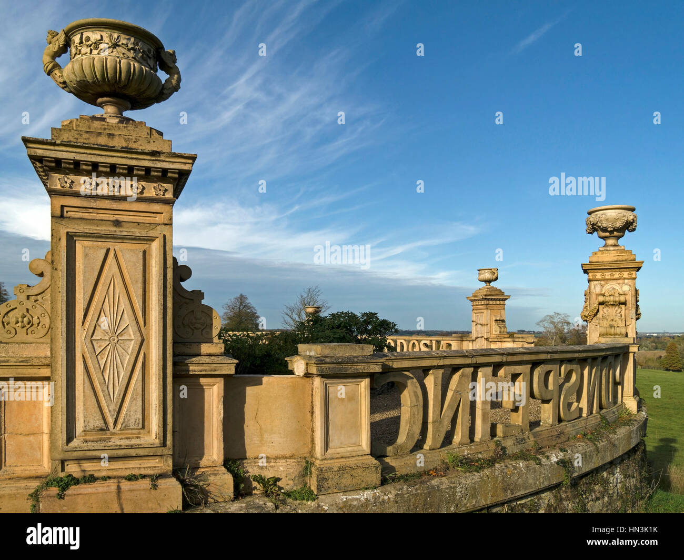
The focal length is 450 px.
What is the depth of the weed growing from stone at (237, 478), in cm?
374.8
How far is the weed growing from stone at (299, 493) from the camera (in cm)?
367.4
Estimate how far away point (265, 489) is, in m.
3.768
